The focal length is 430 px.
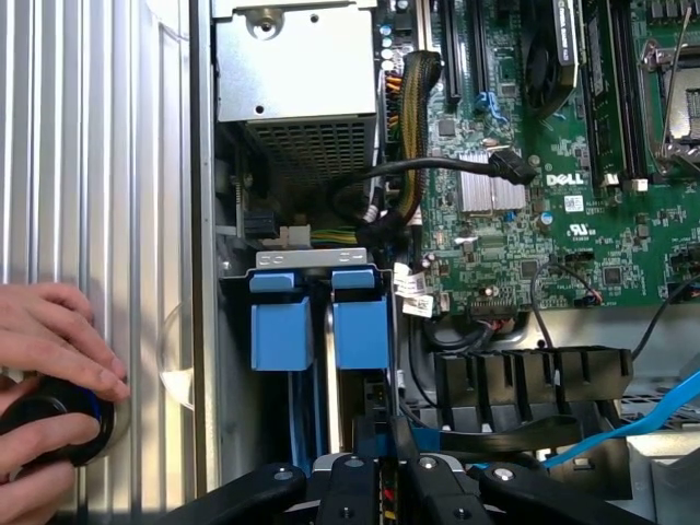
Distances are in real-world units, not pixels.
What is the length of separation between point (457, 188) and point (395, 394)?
18.5cm

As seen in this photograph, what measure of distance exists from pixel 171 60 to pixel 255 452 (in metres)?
0.32

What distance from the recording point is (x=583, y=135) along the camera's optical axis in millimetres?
314

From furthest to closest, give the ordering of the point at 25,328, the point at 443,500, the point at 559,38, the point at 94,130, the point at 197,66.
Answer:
1. the point at 94,130
2. the point at 25,328
3. the point at 559,38
4. the point at 197,66
5. the point at 443,500

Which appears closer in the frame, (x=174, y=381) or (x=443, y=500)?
(x=443, y=500)

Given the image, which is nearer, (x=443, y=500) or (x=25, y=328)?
(x=443, y=500)

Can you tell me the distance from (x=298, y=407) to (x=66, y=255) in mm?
264

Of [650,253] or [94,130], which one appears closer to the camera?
[650,253]

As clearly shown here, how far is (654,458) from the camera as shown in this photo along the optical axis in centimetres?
21.5

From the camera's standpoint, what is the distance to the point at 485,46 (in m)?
0.32

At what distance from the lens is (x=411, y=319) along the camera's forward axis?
0.31m

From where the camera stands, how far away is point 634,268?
30.5 cm

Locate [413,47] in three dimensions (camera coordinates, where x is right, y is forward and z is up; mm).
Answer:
(48, 318, 164)

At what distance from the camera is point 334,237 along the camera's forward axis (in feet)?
0.78

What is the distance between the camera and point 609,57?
0.29 meters

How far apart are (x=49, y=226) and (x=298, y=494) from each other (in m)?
0.35

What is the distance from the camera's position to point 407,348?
31.1cm

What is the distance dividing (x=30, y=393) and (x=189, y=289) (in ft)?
0.40

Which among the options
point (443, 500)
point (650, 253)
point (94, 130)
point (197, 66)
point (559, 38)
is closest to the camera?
point (443, 500)

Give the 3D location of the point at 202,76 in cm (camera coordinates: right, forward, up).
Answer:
(-5.7, 16.6, 7.5)

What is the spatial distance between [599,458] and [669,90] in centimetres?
26.5

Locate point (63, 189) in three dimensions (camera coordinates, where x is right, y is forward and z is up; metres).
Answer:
(-0.233, 0.348, 0.064)

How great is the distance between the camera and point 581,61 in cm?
24.8
